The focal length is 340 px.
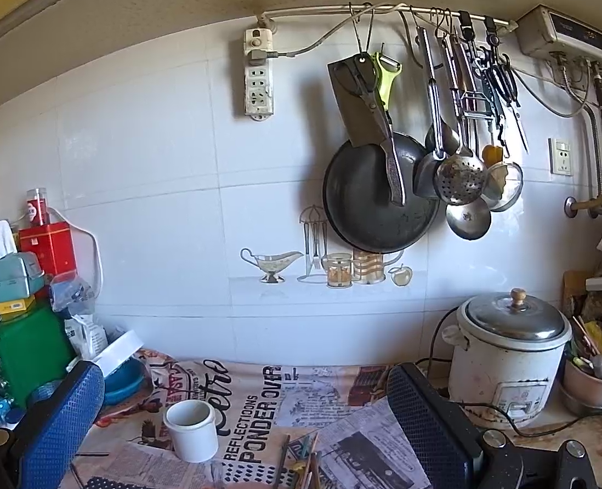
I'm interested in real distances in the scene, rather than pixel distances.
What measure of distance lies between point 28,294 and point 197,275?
1.356ft

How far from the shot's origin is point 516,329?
50.4 cm

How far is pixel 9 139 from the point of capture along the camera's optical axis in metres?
0.70

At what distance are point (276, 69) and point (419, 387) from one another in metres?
0.70

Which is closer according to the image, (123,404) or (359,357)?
(123,404)

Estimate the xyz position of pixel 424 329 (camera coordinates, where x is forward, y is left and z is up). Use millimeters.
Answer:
(743, -296, -192)

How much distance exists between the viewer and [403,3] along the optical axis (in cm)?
56.1

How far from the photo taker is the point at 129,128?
0.69 meters

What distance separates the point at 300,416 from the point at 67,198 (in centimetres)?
79.1

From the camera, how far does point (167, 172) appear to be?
2.325 ft

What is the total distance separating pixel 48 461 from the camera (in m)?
0.06

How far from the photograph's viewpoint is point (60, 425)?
2.62 inches

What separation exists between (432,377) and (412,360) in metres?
0.07

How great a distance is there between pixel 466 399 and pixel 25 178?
48.66 inches

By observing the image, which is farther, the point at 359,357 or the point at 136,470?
the point at 359,357

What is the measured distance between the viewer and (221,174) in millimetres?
705

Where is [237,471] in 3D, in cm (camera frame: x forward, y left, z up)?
(48.4, 9.6, -39.3)

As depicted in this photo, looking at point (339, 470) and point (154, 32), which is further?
point (154, 32)

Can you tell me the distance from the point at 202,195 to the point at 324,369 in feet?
1.57

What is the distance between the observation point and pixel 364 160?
1.976ft

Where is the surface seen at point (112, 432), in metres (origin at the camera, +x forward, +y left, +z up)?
(0.550, 0.384, -0.396)
